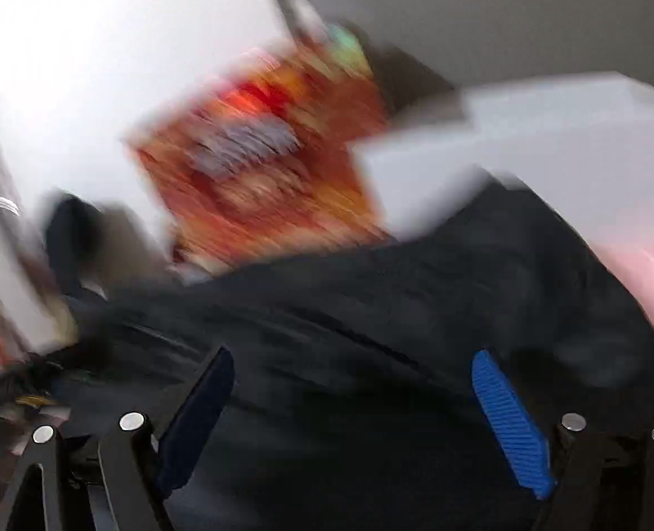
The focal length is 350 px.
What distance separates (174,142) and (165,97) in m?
0.277

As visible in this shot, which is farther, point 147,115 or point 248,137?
point 147,115

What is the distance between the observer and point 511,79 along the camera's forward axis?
43.3cm

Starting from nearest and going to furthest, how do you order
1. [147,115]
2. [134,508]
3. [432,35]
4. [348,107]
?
1. [134,508]
2. [348,107]
3. [432,35]
4. [147,115]

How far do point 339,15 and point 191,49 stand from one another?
0.294 m

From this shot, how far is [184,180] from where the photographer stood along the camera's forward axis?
1.578 ft

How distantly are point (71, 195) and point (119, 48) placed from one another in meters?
0.581

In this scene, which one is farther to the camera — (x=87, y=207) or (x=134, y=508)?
(x=87, y=207)

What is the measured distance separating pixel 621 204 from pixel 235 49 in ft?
2.040

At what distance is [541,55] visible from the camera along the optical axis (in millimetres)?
389

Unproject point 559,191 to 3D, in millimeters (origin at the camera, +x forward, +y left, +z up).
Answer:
(239, -194, 63)

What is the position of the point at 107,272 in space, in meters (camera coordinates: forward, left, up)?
(1.065, 0.792, -0.028)

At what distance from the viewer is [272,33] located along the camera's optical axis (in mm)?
487

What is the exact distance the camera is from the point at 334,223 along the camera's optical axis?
468 mm

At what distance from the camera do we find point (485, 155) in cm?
25.7

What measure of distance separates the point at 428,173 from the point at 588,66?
40.3 centimetres

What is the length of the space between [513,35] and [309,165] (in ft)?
1.261

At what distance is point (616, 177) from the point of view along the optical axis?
0.201 metres

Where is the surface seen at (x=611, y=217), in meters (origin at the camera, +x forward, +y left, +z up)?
(0.222, -0.245, 0.042)

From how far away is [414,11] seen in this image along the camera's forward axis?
1.385 ft

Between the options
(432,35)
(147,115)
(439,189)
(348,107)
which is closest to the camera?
(439,189)

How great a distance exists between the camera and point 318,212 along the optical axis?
18.31 inches

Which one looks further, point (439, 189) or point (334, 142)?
point (334, 142)
